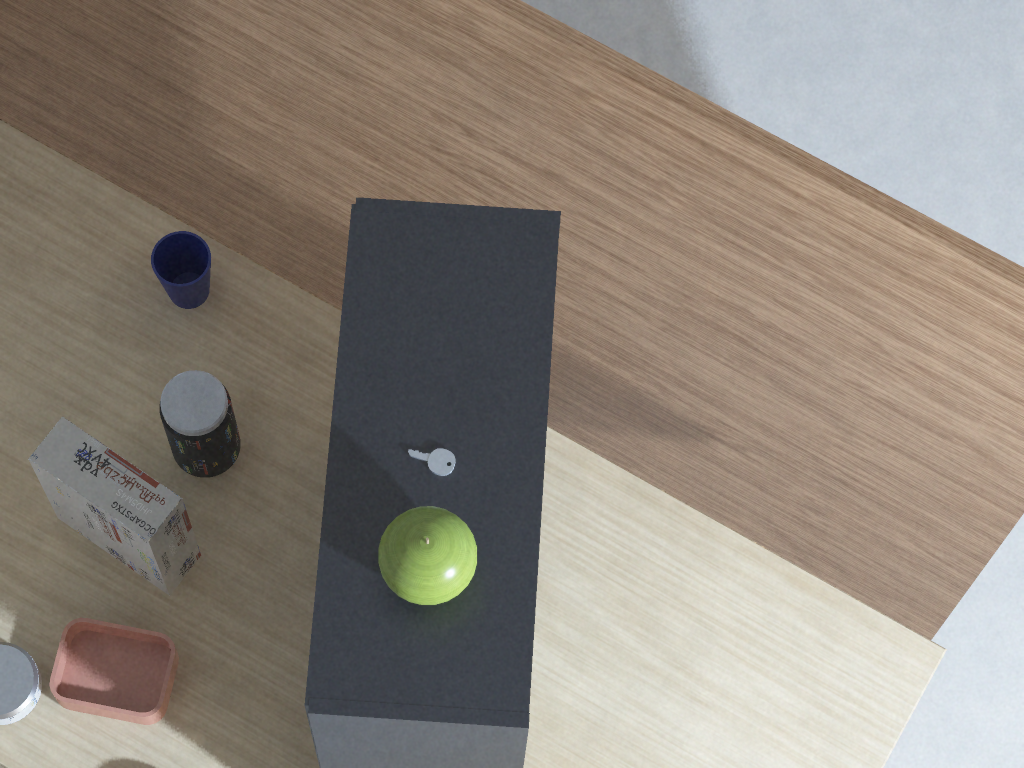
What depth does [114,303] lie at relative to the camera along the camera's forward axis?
285.0cm

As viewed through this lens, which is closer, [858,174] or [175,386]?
[175,386]

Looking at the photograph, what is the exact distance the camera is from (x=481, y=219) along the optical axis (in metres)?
2.200

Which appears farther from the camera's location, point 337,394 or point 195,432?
point 195,432

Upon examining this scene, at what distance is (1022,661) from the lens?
11.827 feet

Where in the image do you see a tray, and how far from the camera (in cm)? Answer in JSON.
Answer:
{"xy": [114, 671], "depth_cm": 269.9}

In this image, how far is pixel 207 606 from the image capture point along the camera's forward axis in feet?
8.954

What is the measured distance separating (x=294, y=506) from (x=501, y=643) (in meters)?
0.745

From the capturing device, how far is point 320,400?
2815 mm

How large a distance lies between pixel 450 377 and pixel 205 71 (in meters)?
1.103

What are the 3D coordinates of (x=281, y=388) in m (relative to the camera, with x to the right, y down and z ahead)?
(-0.261, 0.005, 2.819)

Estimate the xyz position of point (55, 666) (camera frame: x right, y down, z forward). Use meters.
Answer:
(-0.487, 0.302, 2.662)

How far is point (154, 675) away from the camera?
106.23 inches

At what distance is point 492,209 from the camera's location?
86.73 inches

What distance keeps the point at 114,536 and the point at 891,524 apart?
1065 millimetres

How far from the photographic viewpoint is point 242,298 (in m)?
2.855

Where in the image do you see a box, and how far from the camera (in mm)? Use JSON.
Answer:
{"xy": [116, 505], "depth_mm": 2548}

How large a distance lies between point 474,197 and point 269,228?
1.907 feet

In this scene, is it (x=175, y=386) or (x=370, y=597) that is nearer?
(x=370, y=597)
